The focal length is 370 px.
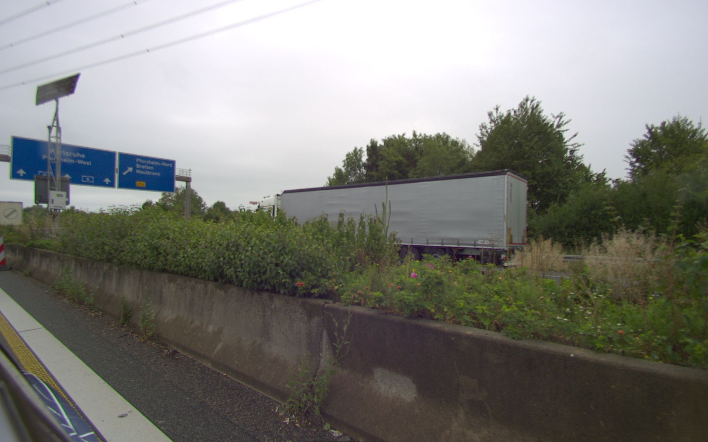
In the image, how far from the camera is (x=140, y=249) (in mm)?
5311

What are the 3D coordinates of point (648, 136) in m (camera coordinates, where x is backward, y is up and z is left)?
(-25.10, 5.54, -20.44)

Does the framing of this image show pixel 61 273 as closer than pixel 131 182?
Yes

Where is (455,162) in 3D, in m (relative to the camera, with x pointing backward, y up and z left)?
(-37.60, 5.68, -10.93)

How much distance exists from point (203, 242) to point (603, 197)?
69.2 feet

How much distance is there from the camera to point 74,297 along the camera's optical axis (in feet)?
23.4

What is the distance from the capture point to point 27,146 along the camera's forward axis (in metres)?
37.5

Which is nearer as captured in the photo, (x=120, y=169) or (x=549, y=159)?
(x=549, y=159)

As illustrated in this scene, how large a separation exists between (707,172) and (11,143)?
5604 cm

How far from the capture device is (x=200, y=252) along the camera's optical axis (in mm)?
4673

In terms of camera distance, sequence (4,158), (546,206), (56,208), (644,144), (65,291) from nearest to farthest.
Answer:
(65,291)
(546,206)
(56,208)
(644,144)
(4,158)

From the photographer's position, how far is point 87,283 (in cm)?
728

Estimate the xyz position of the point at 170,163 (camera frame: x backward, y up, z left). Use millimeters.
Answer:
(-48244, 7188, 23368)

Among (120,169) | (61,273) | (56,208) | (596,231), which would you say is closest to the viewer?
(61,273)

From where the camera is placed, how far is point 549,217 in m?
12.8

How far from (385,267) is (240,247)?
6.51 ft

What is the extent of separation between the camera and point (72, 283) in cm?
724

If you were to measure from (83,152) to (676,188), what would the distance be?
50912mm

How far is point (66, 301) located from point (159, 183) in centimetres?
4450

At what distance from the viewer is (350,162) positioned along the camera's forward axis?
135ft

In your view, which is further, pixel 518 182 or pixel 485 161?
pixel 485 161

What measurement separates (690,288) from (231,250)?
4.20m

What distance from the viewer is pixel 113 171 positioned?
4322 cm
